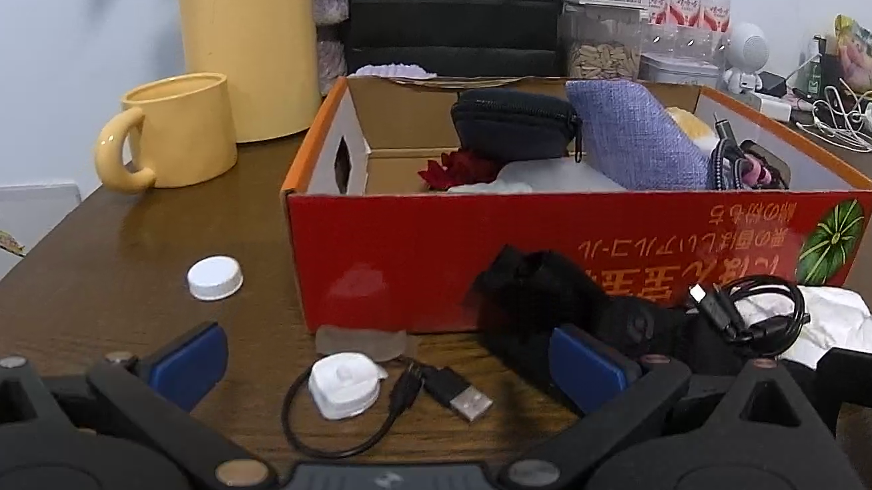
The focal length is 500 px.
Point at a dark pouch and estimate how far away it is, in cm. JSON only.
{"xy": [513, 123], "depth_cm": 25.4}
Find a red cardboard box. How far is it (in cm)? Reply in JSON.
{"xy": [423, 257], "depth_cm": 19.7}
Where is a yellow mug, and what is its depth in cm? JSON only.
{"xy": [176, 133], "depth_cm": 36.3}
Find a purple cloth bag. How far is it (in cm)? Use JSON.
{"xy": [643, 137], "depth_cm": 23.8}
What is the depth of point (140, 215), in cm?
34.3
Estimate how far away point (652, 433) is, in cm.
7.5
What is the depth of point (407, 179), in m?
0.375
